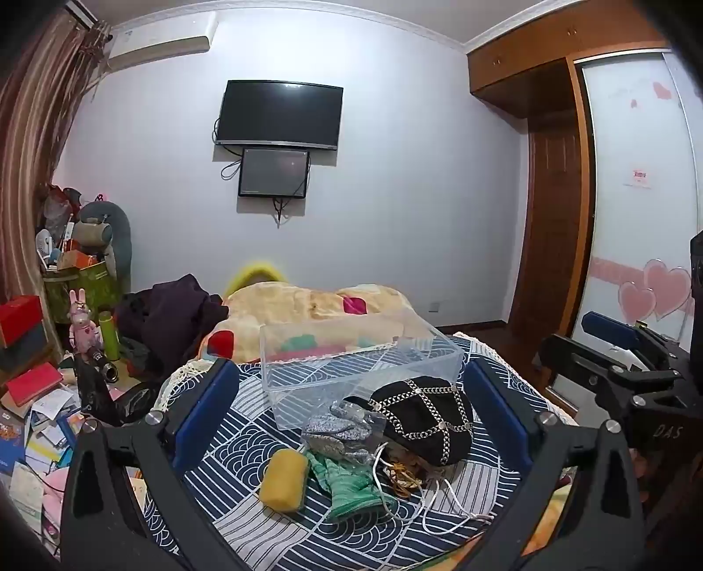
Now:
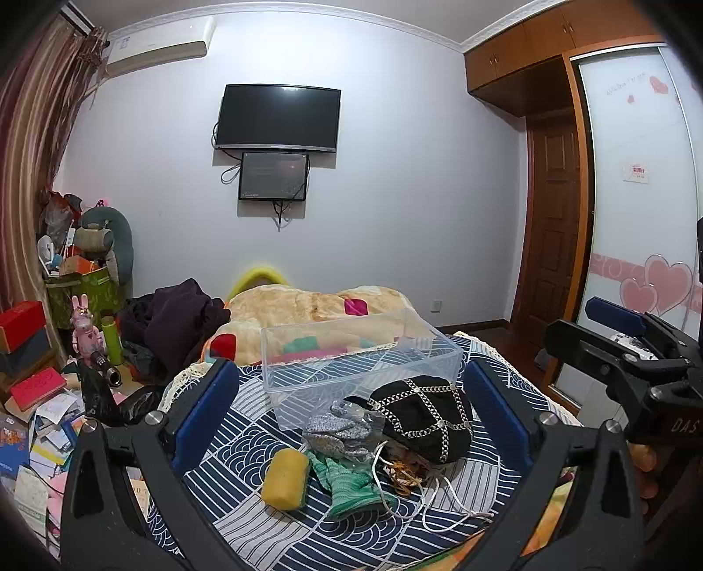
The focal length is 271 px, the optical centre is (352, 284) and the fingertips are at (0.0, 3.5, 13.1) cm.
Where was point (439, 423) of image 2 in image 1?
[440, 424]
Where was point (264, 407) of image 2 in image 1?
[262, 406]
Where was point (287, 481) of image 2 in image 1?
[286, 482]
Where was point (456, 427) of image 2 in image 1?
[457, 428]
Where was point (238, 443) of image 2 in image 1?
[236, 442]
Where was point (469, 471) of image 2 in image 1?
[469, 473]
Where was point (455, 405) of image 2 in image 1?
[456, 406]
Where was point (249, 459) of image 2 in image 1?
[247, 459]
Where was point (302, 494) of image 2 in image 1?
[301, 495]
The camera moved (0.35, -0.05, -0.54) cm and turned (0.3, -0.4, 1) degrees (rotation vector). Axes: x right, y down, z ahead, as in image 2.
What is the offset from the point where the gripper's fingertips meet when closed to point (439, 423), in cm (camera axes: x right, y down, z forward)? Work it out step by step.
Same point in image 1: (440, 424)
Lens distortion: too large to triangulate
Estimated depth ≈ 22.9 cm
Right of the camera ≈ 8.5 cm
Down from the camera ≈ 13.5 cm
Offset = (right, down, depth) − fingertips = (8.5, 13.5, 22.9) − (0.0, 3.5, 13.1) = (8.5, 10.0, 9.8) cm
Would the fingertips close on that exact spot? no
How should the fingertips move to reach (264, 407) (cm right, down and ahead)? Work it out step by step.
Same point in image 1: (262, 406)
Lens distortion: too large to triangulate
Estimated depth ≈ 32.8 cm
Right of the camera ≈ -12.0 cm
Down from the camera ≈ 16.9 cm
Offset = (right, down, depth) − fingertips = (-12.0, 16.9, 32.8) − (0.0, 3.5, 13.1) = (-12.0, 13.4, 19.7) cm
Would the fingertips close on that exact spot? no
